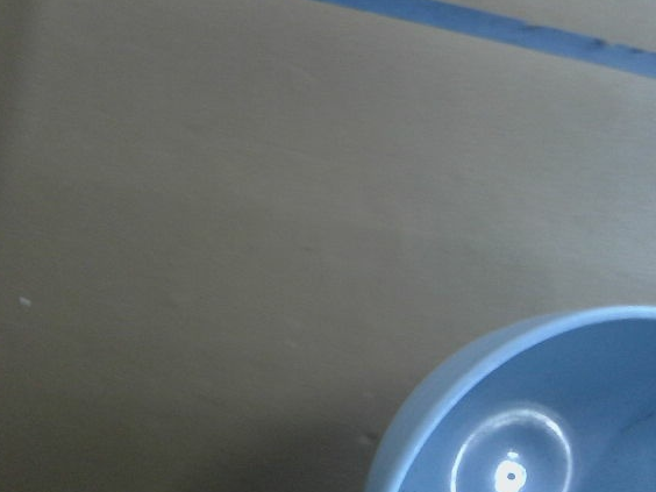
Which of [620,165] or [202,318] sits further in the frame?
[620,165]

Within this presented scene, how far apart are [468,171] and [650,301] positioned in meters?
0.092

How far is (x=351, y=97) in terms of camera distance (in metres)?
0.197

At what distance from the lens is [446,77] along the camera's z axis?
202 mm

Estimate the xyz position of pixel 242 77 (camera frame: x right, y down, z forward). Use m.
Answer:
(-0.030, -0.060, 0.191)

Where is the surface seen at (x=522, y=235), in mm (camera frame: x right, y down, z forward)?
(74, -4, 207)

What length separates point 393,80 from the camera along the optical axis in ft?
0.653

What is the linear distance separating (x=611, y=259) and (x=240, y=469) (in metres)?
0.162

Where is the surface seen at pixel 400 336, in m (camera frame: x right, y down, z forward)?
(0.027, 0.034, 0.202)

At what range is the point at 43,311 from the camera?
0.603ft

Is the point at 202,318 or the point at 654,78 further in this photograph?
the point at 654,78

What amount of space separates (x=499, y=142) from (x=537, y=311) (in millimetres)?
66

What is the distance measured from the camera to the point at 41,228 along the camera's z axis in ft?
0.601

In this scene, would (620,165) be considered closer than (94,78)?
No

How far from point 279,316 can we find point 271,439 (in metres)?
0.045

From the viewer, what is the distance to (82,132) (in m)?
0.184

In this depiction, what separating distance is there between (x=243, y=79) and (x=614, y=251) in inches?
6.14

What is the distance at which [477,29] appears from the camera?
7.99 inches

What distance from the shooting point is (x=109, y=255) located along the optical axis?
0.612ft

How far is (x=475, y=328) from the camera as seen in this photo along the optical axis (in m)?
0.206

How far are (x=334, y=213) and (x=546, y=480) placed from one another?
0.121m
